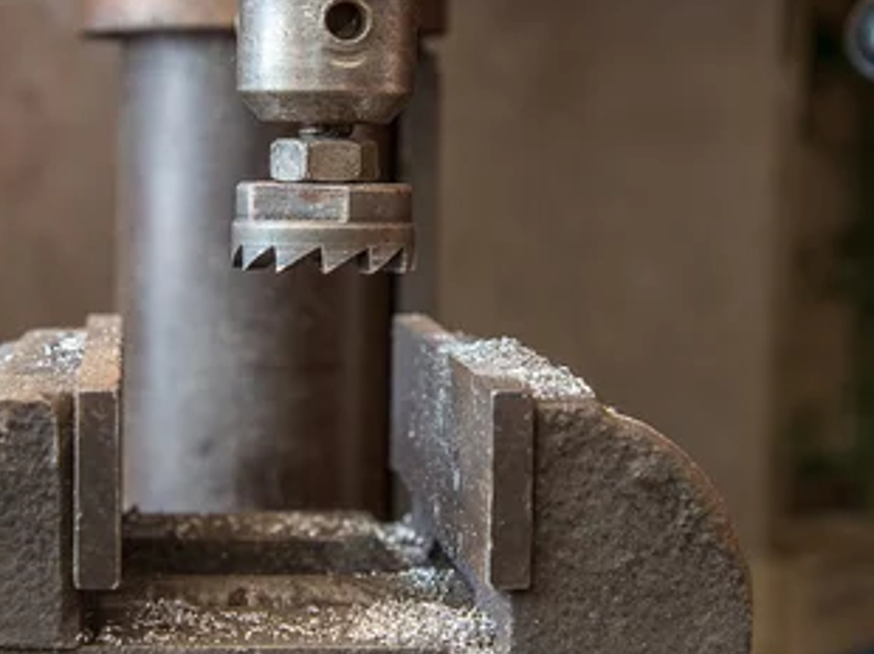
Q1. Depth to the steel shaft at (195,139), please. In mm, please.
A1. 710 millimeters

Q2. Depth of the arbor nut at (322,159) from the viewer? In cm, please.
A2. 55 centimeters

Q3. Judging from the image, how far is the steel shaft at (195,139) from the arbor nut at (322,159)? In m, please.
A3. 0.16 meters

